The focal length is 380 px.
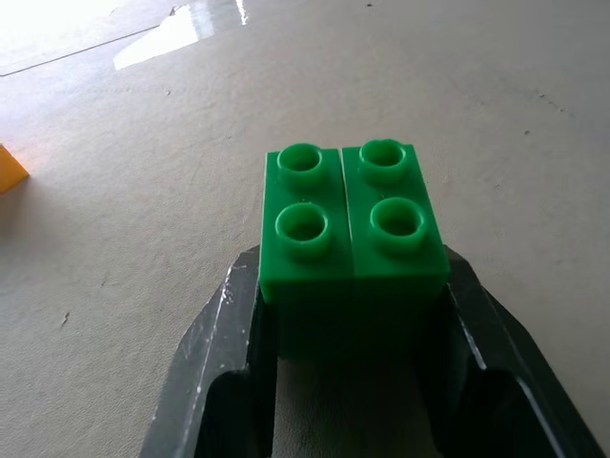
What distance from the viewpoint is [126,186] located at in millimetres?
138

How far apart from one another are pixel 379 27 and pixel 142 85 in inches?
4.79

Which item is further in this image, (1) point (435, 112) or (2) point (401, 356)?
(1) point (435, 112)

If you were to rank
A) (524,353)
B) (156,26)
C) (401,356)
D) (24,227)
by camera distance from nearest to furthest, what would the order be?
(524,353), (401,356), (24,227), (156,26)

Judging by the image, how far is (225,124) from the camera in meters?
0.155

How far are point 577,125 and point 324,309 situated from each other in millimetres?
120

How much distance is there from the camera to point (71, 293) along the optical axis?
110 millimetres

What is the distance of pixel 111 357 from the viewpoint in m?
0.096

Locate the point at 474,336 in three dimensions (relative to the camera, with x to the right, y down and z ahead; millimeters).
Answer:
(27, 17, 60)

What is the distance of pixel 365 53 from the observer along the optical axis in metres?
0.176

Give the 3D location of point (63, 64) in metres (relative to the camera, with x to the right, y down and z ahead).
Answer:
(-0.134, -0.092, 0.206)

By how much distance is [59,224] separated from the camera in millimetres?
129

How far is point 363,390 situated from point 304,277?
32mm

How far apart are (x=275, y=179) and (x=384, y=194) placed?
23 millimetres

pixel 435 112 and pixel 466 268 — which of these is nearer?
pixel 466 268

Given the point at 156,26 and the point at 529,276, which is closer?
the point at 529,276

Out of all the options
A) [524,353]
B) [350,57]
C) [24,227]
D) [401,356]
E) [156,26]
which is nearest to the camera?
[524,353]

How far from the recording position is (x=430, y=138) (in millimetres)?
134

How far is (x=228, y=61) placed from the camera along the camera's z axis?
0.613 feet

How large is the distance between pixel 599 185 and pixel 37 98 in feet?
0.792

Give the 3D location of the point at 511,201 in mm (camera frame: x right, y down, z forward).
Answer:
(62, -9, 112)

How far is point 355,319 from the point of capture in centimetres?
7.4
